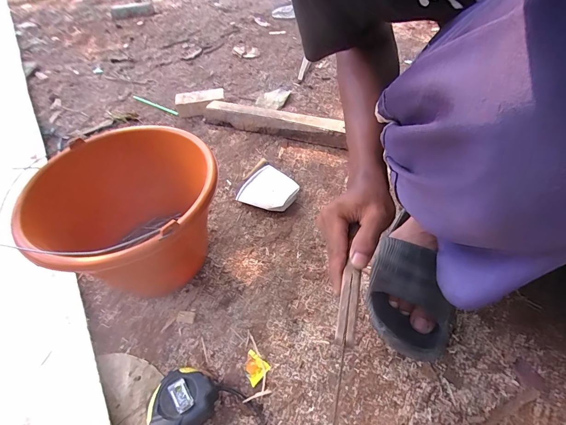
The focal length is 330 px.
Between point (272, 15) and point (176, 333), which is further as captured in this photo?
point (272, 15)

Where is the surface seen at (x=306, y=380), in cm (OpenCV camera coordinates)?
(2.9, 20.7, 40.8)

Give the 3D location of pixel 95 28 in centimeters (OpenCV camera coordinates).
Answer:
(-75.0, -73.2, 131.6)

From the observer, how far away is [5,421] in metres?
0.366

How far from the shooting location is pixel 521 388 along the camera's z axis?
386 mm

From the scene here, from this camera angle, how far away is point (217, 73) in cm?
99.2

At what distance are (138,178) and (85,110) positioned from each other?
479 mm

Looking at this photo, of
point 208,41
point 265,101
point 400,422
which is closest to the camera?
point 400,422

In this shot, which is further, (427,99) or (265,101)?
(265,101)

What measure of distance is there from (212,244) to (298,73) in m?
0.633

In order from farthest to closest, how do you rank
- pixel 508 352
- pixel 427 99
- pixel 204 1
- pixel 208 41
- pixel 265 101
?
1. pixel 204 1
2. pixel 208 41
3. pixel 265 101
4. pixel 508 352
5. pixel 427 99

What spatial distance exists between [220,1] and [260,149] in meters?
1.075

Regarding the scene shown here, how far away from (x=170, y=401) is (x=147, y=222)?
1.010ft

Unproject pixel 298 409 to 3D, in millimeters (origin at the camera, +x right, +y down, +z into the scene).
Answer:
(18, 230, 385)

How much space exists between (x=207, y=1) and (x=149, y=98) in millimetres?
817

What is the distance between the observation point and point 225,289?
1.633 ft

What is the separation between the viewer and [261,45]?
3.623 feet

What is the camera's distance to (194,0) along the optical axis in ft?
4.796

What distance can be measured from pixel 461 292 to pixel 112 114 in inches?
34.22

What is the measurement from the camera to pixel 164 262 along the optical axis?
1.505 feet

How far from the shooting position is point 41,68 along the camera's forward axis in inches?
42.15

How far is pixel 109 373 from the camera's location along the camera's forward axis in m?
0.419

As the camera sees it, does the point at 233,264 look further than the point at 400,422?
Yes
